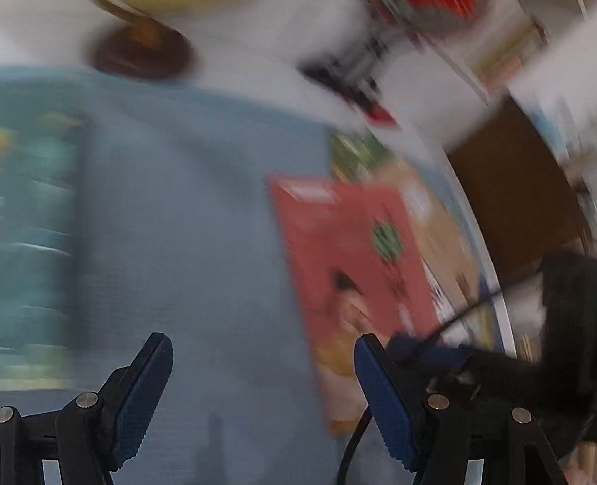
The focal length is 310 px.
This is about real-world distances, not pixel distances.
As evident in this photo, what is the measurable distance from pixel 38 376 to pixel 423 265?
363mm

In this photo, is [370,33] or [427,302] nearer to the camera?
[427,302]

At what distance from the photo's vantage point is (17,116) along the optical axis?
159 mm

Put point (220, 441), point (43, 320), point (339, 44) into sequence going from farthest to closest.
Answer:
point (339, 44) → point (220, 441) → point (43, 320)

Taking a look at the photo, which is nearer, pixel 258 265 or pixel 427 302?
pixel 258 265

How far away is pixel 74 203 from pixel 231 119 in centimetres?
18.0

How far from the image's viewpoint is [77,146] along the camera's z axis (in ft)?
0.61

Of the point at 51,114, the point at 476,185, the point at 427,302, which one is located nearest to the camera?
the point at 51,114

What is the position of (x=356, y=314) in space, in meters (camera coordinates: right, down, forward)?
(0.051, 0.061, 0.259)

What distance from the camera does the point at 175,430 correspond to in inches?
5.74

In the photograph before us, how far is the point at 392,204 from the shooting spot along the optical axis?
1.166 ft

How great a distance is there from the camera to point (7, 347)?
0.11m

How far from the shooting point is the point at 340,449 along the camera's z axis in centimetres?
19.7

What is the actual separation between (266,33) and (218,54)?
0.10m

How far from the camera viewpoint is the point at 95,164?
188 mm

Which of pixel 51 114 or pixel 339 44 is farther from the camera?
pixel 339 44

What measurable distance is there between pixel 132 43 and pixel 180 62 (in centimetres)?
6.3

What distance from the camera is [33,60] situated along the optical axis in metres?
0.20

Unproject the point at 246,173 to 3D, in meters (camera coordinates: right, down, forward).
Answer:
(-0.045, -0.061, 0.268)

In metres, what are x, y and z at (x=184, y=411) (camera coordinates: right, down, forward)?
(-0.065, 0.099, 0.154)

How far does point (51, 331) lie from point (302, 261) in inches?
7.50

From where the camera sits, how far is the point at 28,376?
0.359 ft

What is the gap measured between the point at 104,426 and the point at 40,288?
0.426ft
